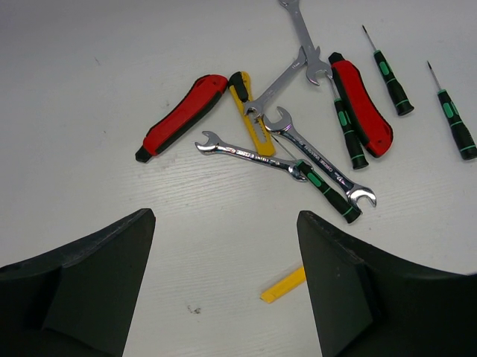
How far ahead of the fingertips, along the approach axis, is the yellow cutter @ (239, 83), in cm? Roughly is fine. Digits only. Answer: 27
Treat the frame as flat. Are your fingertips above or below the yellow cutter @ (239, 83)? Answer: below
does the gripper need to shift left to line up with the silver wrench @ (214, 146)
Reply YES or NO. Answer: YES
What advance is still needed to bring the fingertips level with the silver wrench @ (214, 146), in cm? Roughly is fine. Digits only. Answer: 20
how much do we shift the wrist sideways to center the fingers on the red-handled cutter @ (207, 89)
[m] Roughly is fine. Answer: left: 0.03
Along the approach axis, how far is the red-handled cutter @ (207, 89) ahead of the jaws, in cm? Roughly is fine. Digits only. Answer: 26
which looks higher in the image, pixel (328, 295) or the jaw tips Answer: the jaw tips
